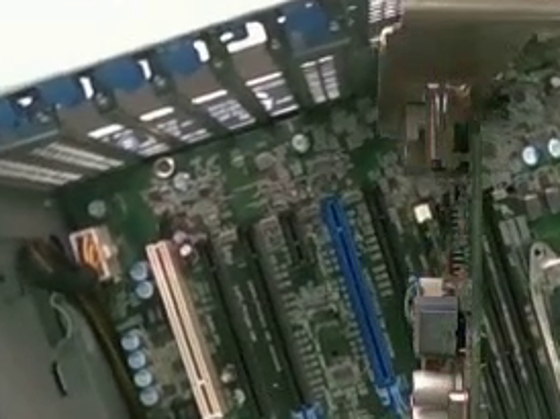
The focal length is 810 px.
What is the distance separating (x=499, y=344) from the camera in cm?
36.8

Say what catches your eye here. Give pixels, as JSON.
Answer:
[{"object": "gpu", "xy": [434, 405]}]

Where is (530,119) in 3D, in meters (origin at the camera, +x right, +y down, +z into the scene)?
(0.118, -0.042, 0.373)

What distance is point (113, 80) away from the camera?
0.893 feet

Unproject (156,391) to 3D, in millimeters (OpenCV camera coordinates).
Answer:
(-57, 86, 383)

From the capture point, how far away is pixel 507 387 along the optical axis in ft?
1.205

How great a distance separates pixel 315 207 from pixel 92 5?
16.7 cm

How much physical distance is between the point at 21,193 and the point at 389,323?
17.1 centimetres

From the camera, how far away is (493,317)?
36.9cm

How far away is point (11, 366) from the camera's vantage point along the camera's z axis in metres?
0.300

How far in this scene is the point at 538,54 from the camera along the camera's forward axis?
0.374m

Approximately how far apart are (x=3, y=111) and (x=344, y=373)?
190mm

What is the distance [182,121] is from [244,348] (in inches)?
4.47

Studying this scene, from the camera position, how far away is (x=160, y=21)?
0.788 ft

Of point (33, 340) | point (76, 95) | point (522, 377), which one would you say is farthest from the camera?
point (522, 377)

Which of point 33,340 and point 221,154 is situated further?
point 221,154

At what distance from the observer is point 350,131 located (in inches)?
15.08
